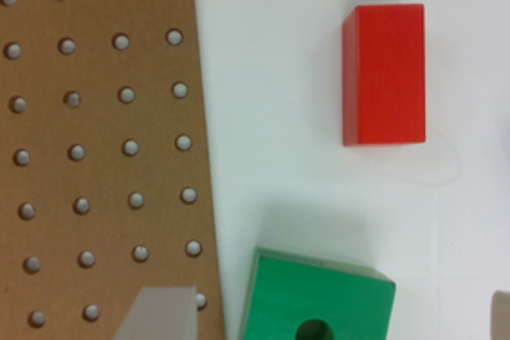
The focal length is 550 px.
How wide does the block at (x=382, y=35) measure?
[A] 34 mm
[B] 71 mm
A

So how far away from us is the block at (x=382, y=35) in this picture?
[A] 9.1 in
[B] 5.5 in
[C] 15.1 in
A

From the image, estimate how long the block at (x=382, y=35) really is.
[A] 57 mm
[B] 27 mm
A

